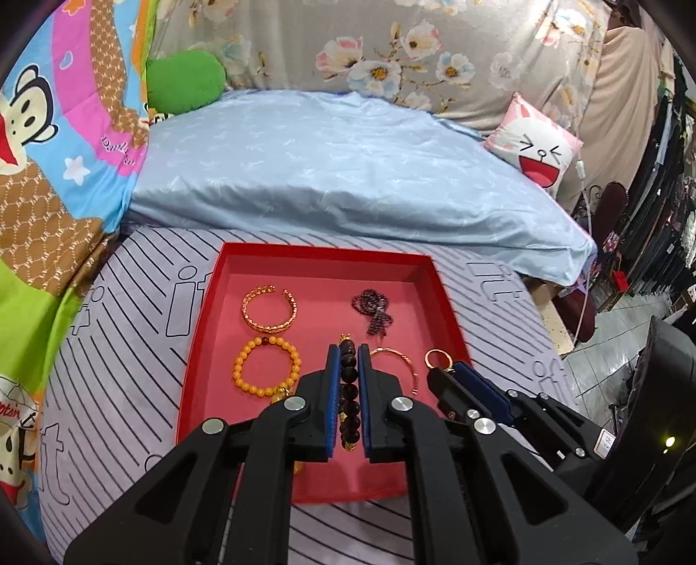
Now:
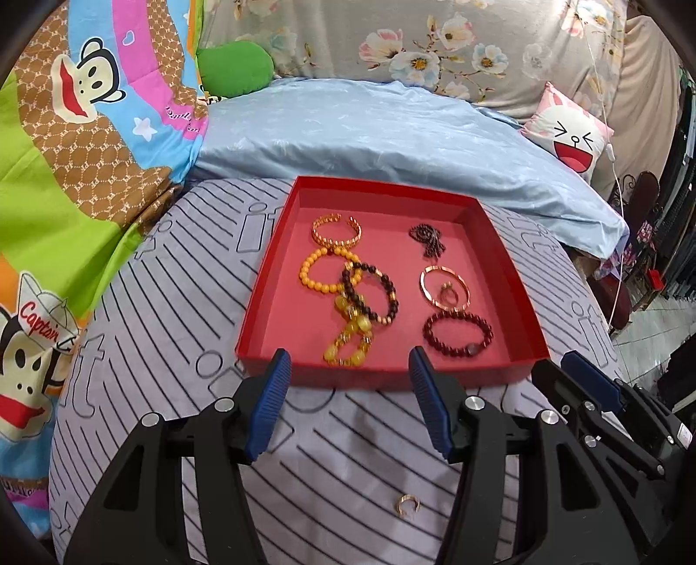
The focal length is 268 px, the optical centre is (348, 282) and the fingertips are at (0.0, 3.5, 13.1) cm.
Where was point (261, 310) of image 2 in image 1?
[193, 417]
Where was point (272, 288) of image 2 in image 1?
[201, 391]
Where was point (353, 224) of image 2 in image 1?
[288, 298]
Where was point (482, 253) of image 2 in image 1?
[434, 324]
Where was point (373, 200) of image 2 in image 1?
[310, 265]
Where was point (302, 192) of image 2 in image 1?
[231, 259]
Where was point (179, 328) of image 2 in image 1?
[122, 426]
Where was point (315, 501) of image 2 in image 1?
out of view
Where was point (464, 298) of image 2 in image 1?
[410, 384]
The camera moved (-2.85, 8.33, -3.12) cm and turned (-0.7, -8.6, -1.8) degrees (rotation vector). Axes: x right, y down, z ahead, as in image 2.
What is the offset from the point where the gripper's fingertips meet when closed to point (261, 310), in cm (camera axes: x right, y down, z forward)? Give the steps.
In image 1: (193, 417)
Lens distortion: too large to triangulate
Depth ≈ 21.2 cm
Right of the camera ≈ -7.2 cm
Down from the camera ≈ 2.3 cm
From the fingertips = (right, down, depth) - fingertips = (-7.2, 2.3, 21.2) - (0.0, 3.5, 13.1) = (-7.2, -1.2, 8.1) cm
Between the fingers? no
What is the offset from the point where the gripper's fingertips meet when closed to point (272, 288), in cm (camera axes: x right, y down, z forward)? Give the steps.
In image 1: (201, 391)
Lens distortion: too large to triangulate
Depth ≈ 24.3 cm
Right of the camera ≈ -7.1 cm
Down from the camera ≈ 0.6 cm
From the fingertips = (right, down, depth) - fingertips = (-7.1, 0.6, 24.3) - (0.0, 3.5, 13.1) = (-7.1, -2.9, 11.2) cm
Between the fingers? no
